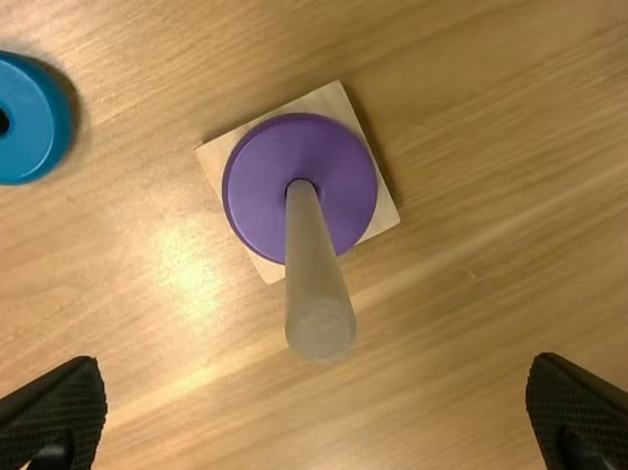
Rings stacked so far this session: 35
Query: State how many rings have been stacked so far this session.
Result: 35 rings
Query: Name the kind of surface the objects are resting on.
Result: A wood-grain surface.
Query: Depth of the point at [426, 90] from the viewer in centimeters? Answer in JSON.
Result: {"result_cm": 26}
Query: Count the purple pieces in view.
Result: One purple piece.
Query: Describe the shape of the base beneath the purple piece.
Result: The base is square.
